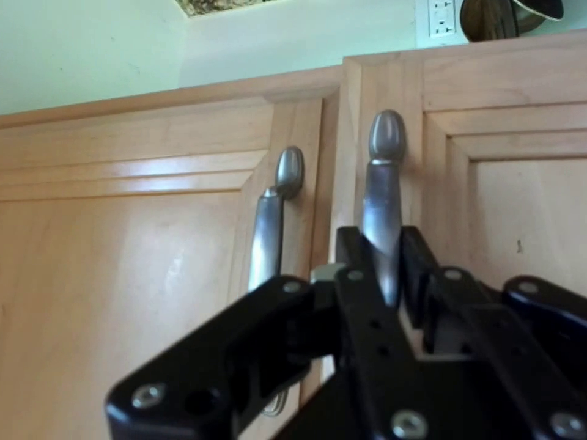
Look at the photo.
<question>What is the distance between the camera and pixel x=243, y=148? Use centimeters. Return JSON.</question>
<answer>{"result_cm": 25.2}</answer>
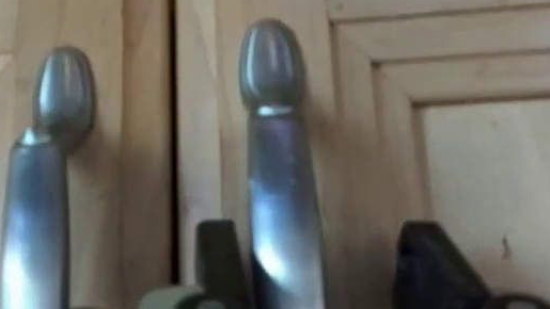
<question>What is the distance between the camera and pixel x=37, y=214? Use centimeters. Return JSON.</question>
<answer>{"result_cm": 16.1}</answer>
